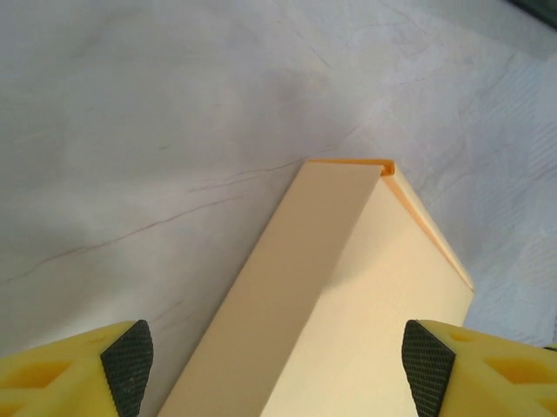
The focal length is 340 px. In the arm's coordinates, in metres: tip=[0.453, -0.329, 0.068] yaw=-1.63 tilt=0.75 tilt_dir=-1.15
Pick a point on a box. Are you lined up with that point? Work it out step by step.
Box: pixel (348, 304)
Going straight down, the gripper lands at: (203, 294)
Error right in the image ≈ 0.029 m
Error up in the image ≈ 0.002 m
Image right, in the arm's axes = (cos(yaw), sin(yaw)) = (cos(-1.63), sin(-1.63)) = (-0.059, -0.998)
Image up, in the arm's axes = (-sin(yaw), cos(yaw)) = (0.998, -0.059)
Move = error right × image right + error up × image up = 0.029 × (-0.059, -0.998) + 0.002 × (0.998, -0.059) = (0.000, -0.029) m
Goal = tip + move = (0.453, -0.329) + (0.000, -0.029) = (0.453, -0.358) m
Length of the move = √(0.000² + (-0.029)²) = 0.029 m
Lined up (within 0.02 m)? 0.029 ≥ 0.02, so no
